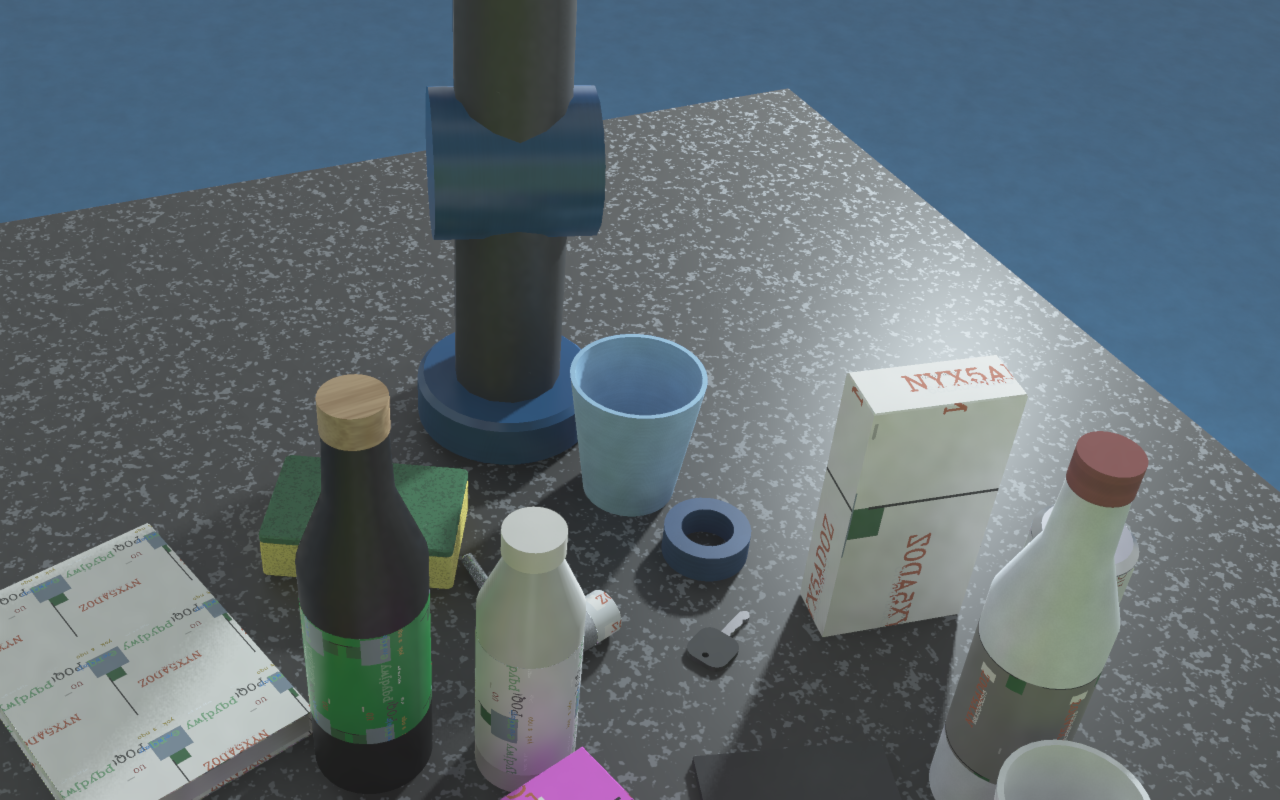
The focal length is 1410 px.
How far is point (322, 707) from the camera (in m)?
0.676
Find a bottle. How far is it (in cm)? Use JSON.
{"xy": [364, 601], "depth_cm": 62.2}
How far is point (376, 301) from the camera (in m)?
1.038
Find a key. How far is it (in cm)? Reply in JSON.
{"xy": [716, 645], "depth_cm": 79.7}
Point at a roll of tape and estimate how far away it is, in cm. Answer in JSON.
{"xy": [702, 556], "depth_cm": 83.0}
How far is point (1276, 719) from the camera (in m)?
0.792
